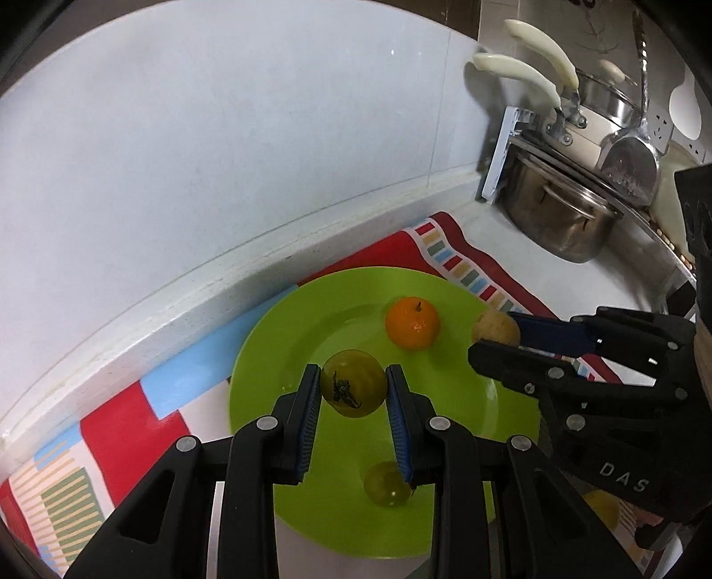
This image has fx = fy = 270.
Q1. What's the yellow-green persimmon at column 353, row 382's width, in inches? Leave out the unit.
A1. 1.1

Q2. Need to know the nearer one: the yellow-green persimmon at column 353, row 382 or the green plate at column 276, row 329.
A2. yellow-green persimmon

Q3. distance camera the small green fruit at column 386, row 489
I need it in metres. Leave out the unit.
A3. 0.122

